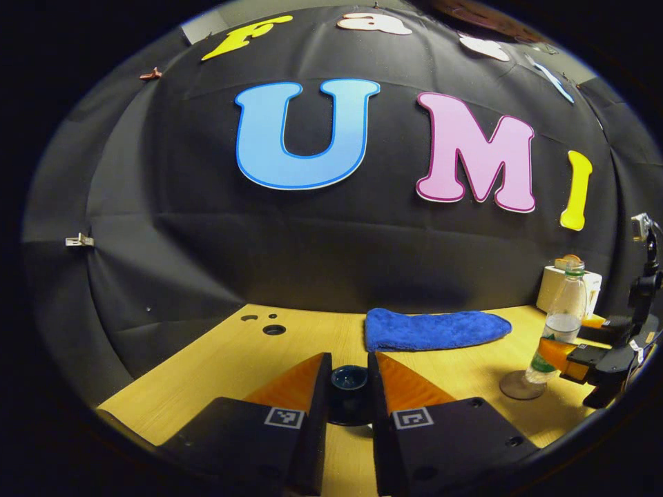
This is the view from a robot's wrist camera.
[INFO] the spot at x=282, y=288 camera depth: 57 centimetres
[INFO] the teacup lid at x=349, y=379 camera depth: 12 centimetres
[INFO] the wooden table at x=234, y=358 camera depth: 33 centimetres
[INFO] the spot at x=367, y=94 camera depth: 37 centimetres
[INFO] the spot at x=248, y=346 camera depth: 39 centimetres
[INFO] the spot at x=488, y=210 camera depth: 42 centimetres
